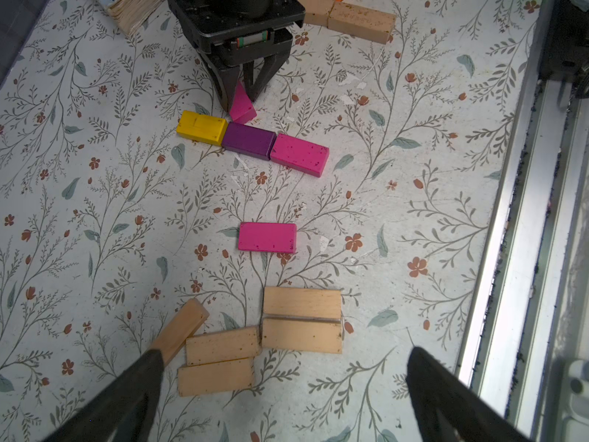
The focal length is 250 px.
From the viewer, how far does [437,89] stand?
0.278 m

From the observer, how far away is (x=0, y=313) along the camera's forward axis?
11.56 inches

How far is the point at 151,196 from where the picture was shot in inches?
11.75

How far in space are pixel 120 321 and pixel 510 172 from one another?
17.20 inches

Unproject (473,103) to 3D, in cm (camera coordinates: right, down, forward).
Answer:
(18.8, -11.6, 27.0)

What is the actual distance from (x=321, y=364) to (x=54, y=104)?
1.620 feet

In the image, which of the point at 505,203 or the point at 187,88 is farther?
the point at 187,88

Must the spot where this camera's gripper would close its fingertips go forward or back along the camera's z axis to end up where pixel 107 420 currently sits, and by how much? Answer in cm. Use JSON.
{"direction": "back", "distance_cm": 3.2}

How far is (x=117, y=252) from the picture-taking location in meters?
0.289

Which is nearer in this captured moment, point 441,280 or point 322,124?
point 441,280

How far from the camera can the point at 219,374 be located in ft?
0.777

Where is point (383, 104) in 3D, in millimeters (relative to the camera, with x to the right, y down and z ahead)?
(99, -122, 282)

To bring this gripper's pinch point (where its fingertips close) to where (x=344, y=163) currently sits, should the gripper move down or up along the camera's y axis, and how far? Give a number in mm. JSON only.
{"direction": "up", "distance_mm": 109}

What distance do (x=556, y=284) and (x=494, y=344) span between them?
74mm

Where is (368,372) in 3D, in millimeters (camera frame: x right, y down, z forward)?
(68, 132, 233)

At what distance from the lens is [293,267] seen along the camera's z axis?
26.1 cm

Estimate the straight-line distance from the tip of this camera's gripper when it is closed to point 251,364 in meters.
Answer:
0.171

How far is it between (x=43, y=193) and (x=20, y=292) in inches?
4.86

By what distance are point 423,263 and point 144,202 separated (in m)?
0.321

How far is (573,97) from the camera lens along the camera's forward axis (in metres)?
0.261

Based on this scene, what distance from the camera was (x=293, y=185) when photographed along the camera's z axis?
278 mm

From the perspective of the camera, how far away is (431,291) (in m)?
0.240

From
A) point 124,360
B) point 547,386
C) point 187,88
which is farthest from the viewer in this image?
point 187,88

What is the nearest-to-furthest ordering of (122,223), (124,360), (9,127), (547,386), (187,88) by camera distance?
(547,386)
(124,360)
(122,223)
(187,88)
(9,127)

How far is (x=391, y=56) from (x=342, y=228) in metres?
0.198

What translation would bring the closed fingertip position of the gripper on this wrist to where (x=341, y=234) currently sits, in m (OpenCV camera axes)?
(0.053, -0.037, 0.166)

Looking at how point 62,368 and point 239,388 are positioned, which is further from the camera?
point 62,368
